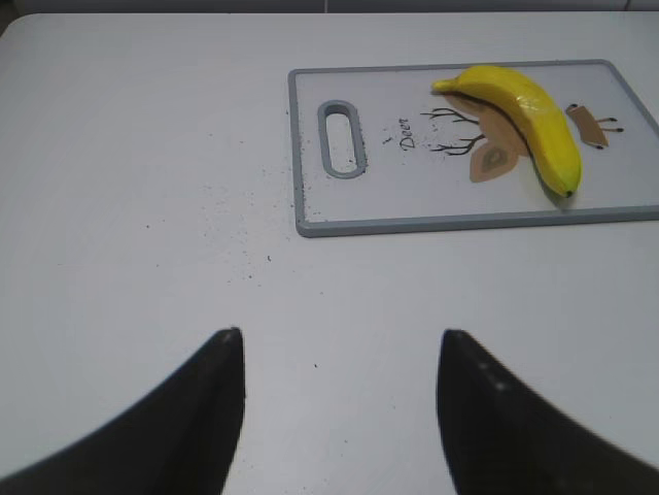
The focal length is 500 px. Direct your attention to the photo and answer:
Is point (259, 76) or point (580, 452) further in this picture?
point (259, 76)

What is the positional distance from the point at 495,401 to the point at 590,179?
42.1cm

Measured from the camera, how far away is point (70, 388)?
340mm

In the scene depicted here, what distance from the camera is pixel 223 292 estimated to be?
38.6cm

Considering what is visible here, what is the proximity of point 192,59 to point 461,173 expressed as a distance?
1.106ft

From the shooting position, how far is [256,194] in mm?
449

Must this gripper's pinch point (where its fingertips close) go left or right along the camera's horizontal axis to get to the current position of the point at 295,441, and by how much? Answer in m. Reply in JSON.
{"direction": "left", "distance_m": 0.025}

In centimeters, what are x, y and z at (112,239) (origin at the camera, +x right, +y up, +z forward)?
(-18.1, -0.6, 41.9)

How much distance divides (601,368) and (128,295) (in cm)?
34.2

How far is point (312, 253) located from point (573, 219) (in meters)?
0.218

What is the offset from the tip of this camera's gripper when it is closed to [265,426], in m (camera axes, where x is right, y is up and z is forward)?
(-0.045, -0.090, 0.203)

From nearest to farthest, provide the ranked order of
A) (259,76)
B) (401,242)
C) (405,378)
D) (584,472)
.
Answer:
(584,472) < (405,378) < (401,242) < (259,76)

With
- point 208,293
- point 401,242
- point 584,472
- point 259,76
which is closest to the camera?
point 584,472

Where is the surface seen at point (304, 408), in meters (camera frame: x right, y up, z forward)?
(-0.018, -0.114, 0.330)

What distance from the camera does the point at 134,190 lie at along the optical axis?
454 millimetres

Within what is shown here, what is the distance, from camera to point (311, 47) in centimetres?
59.3

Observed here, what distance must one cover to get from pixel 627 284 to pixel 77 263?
0.426 m

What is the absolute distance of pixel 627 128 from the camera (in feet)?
1.614

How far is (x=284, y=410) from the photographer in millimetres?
329

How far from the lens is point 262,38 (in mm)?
608

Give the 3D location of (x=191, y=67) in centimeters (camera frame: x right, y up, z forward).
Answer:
(-15.9, 18.6, 57.2)

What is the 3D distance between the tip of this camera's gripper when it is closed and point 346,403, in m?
0.226

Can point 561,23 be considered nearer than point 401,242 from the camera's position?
No

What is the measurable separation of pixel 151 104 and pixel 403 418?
1.314 feet

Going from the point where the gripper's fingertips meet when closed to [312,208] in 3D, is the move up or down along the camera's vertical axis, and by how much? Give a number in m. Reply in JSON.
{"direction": "up", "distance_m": 0.053}

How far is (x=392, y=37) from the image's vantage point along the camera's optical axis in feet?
1.984

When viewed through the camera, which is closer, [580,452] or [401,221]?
[580,452]
